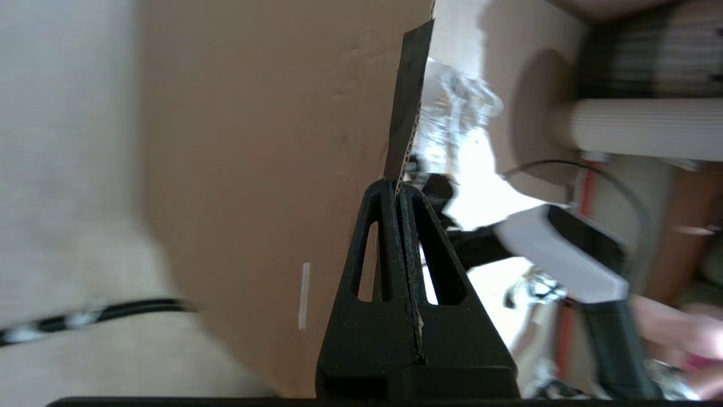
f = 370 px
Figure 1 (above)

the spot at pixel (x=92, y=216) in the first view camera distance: 484 mm
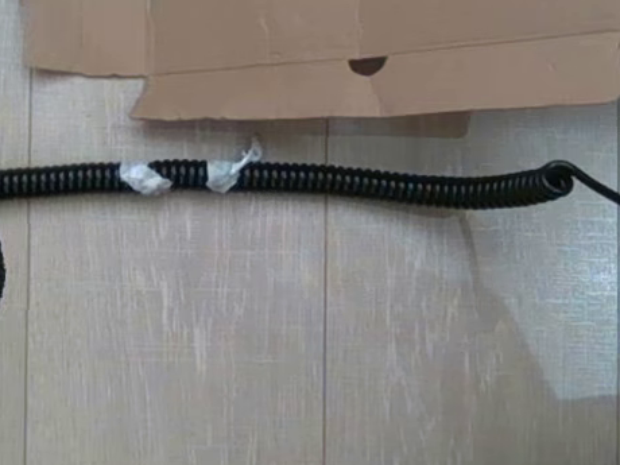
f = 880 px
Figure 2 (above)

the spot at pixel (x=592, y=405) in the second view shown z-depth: 619 mm
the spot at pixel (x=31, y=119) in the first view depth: 436 mm
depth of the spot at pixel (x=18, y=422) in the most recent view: 595 mm
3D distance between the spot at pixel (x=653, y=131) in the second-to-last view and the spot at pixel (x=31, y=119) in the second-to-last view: 1305 mm
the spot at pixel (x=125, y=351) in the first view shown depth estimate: 569 mm
